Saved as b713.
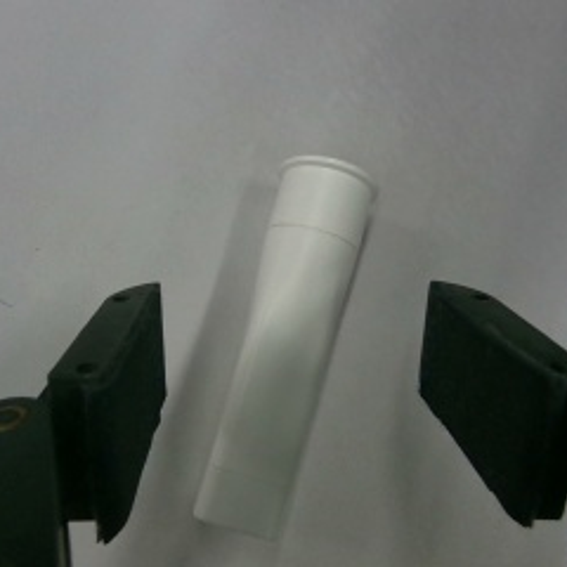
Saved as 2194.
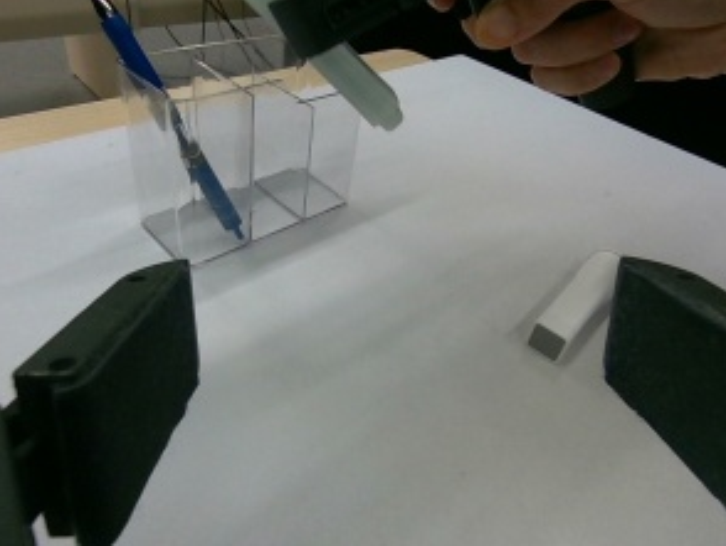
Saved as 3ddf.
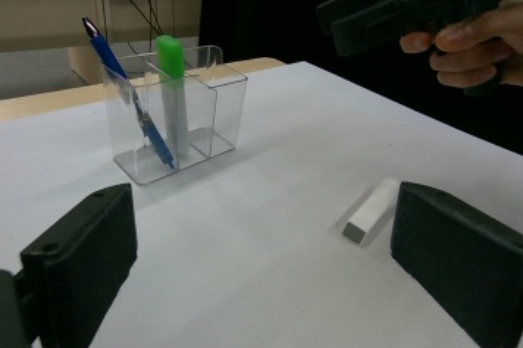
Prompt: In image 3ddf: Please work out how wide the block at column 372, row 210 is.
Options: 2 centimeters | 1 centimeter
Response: 2 centimeters

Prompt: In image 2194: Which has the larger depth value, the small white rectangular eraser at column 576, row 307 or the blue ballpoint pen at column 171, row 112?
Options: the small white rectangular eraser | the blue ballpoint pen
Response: the small white rectangular eraser

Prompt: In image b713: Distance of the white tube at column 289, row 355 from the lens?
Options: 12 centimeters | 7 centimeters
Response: 12 centimeters

